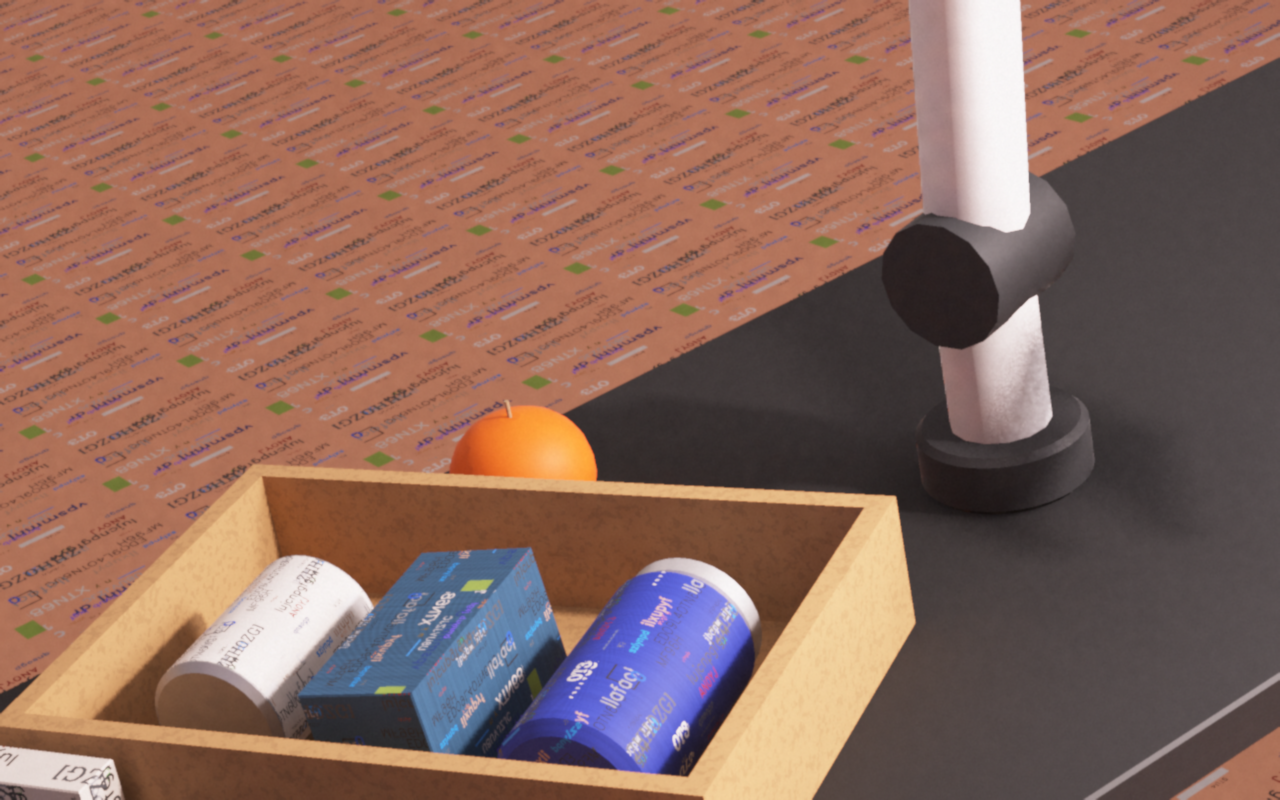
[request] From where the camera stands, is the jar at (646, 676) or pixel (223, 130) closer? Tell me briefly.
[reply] The jar at (646, 676) is in front.
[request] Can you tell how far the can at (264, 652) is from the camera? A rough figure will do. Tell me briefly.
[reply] Roughly 1.4 meters.
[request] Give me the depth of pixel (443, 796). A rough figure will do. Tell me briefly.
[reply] 1.3 meters, roughly.
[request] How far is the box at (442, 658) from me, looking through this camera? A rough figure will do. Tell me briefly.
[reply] Its depth is about 1.4 meters.
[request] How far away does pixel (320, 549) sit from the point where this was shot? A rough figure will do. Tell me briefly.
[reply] Around 1.6 meters.
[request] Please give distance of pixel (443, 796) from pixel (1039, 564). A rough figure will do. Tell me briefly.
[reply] They're about 0.4 meters apart.
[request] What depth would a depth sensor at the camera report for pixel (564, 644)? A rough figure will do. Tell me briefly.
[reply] Around 1.5 meters.
